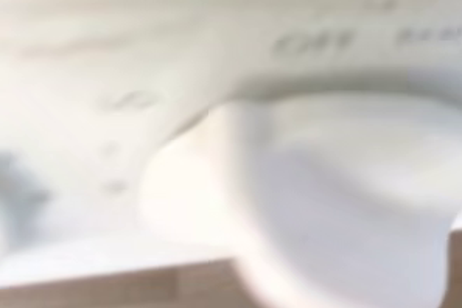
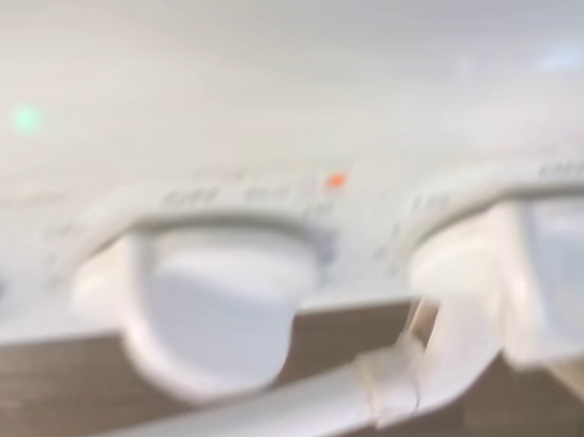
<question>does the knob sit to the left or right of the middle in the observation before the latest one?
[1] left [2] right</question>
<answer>2</answer>
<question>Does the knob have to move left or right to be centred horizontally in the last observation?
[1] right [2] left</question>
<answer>1</answer>
